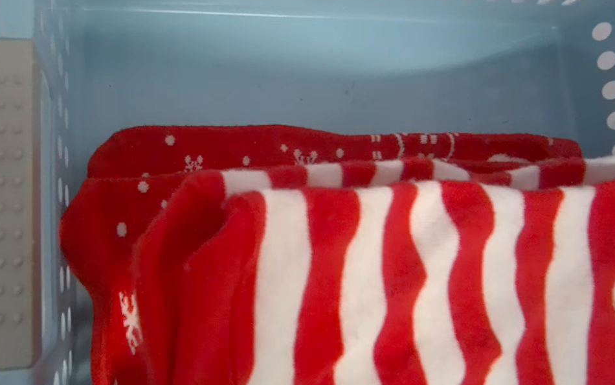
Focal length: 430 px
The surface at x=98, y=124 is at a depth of 17.8 cm.
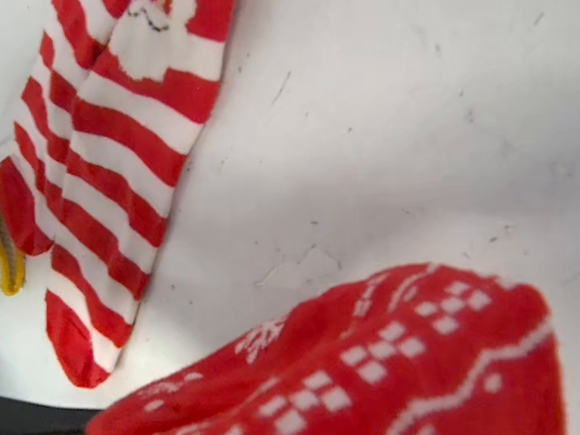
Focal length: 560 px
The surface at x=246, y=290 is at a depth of 23.2 cm.
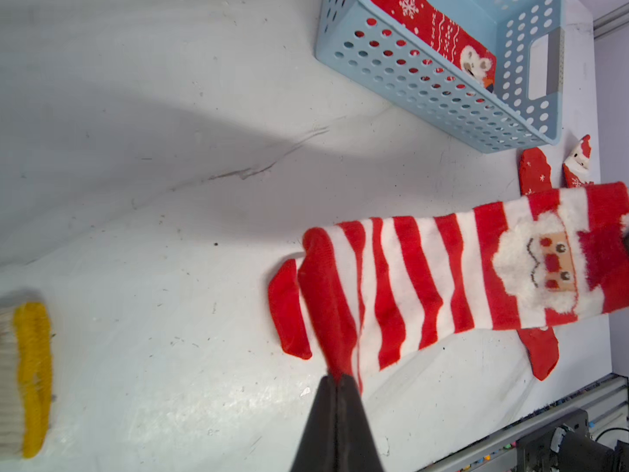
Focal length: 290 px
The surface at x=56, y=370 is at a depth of 18.8 cm.
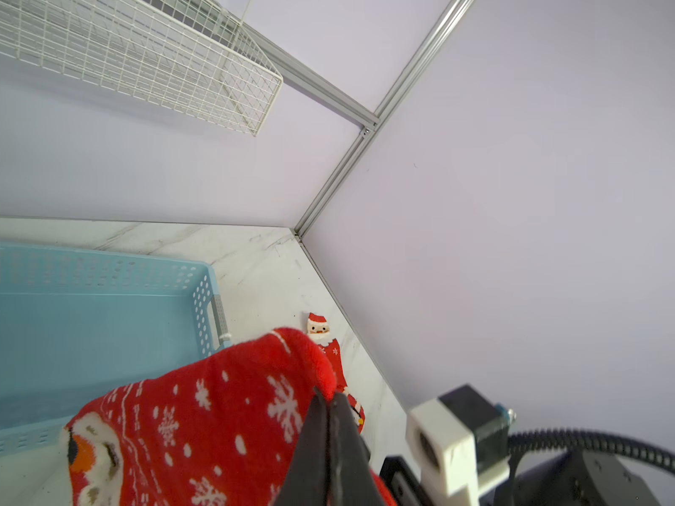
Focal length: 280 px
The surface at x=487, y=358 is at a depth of 62.5 cm.
